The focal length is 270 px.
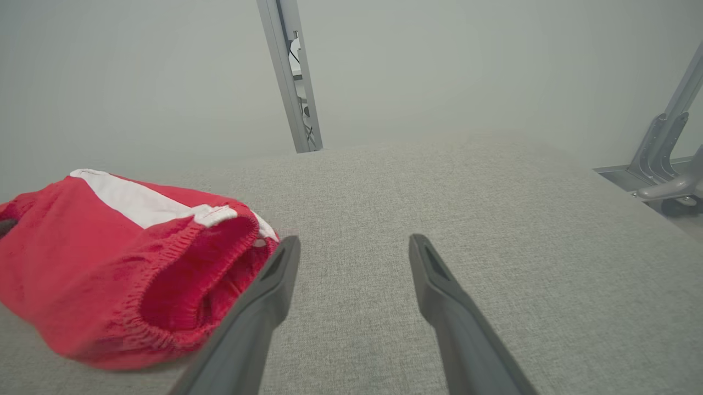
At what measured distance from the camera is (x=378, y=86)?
63.2 cm

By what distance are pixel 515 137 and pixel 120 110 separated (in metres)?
0.80

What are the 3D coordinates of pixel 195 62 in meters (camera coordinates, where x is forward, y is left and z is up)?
(0.558, 0.328, 0.331)

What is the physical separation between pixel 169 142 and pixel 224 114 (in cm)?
16.0

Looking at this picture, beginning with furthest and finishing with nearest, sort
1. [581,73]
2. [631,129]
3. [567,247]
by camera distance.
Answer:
[631,129]
[581,73]
[567,247]

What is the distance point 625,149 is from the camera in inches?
30.22

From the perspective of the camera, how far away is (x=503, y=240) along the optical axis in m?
0.22

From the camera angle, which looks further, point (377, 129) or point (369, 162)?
point (377, 129)

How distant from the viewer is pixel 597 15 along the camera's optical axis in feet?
1.82

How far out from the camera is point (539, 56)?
0.61 metres

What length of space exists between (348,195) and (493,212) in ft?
0.46

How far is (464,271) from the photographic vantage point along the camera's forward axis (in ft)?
0.65

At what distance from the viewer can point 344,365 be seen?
15.6 cm

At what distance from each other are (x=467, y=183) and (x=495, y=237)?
88 mm

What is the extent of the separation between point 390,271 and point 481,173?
0.18m

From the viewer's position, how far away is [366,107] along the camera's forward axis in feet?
2.17

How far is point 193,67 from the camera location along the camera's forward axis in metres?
0.56

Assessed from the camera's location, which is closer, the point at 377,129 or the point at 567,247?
the point at 567,247

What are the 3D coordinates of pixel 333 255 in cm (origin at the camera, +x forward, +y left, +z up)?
(21.9, 1.5, -3.0)

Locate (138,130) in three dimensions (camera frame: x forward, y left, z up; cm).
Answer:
(62.8, 50.4, 21.0)

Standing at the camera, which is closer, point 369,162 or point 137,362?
point 137,362

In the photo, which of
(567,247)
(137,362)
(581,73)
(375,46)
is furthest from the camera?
(581,73)

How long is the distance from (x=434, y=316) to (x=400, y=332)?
0.315 ft
